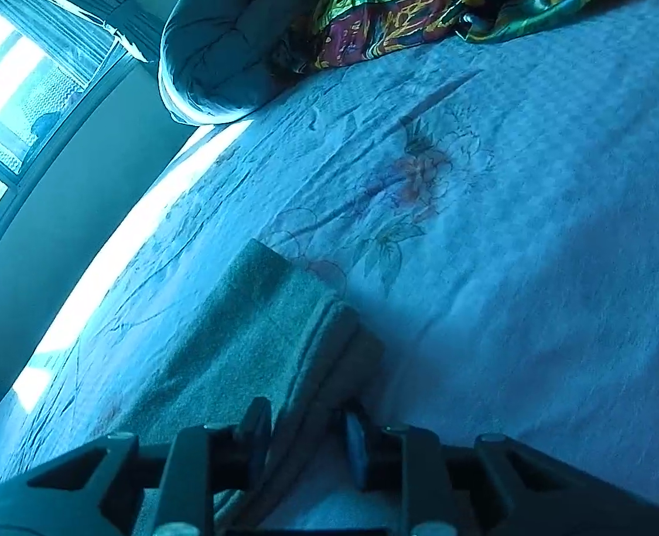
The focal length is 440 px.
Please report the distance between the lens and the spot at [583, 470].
8.9 cm
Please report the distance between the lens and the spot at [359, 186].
27.1 cm
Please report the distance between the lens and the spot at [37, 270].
152.5 cm
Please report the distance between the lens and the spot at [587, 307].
11.7 cm
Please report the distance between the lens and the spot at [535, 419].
10.7 cm
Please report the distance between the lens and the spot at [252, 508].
13.2 cm
